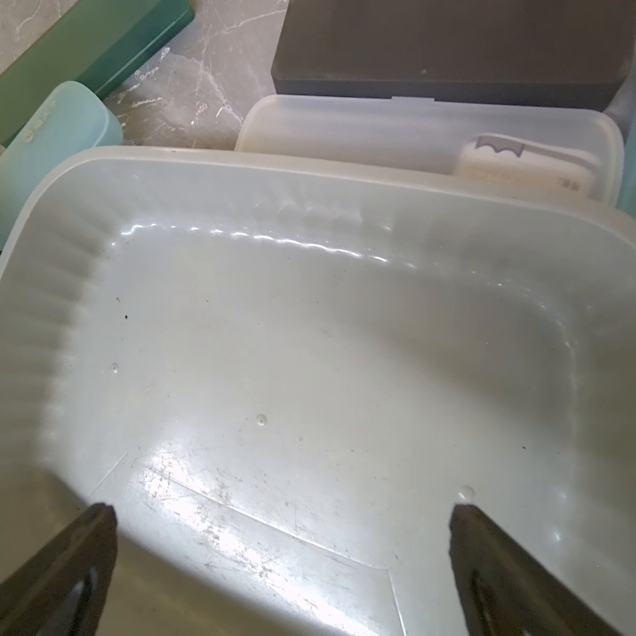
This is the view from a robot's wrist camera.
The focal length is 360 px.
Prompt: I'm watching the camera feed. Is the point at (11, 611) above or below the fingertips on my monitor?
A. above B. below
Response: B

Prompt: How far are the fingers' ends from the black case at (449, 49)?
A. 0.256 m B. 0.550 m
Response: A

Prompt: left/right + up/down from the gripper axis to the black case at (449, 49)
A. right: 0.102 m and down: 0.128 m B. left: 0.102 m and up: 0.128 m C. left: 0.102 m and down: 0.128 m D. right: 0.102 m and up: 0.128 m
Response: D

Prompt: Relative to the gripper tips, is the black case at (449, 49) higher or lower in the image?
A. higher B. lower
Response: A

